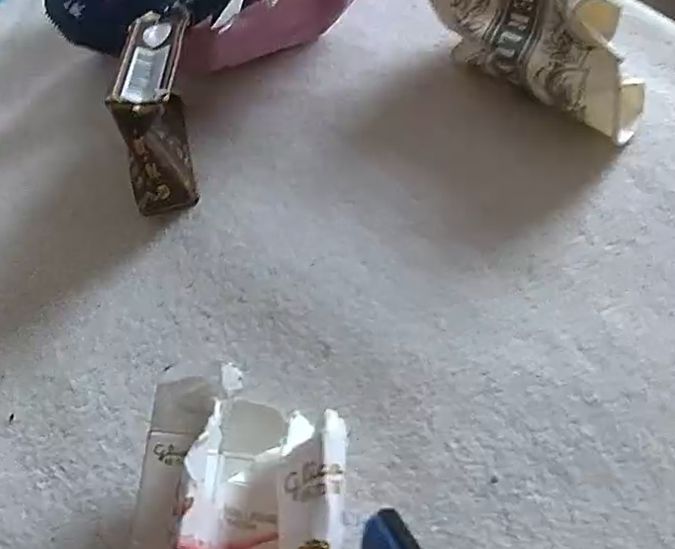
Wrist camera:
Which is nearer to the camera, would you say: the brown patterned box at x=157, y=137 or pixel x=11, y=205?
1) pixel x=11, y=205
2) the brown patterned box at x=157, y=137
2)

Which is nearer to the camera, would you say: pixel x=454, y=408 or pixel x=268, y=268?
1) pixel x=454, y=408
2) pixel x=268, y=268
1)

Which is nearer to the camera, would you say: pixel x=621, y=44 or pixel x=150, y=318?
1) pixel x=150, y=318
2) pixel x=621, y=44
1)

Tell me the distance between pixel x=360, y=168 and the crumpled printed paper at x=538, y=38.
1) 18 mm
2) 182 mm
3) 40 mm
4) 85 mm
4)

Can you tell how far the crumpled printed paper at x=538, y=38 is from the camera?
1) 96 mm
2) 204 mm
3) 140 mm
2)

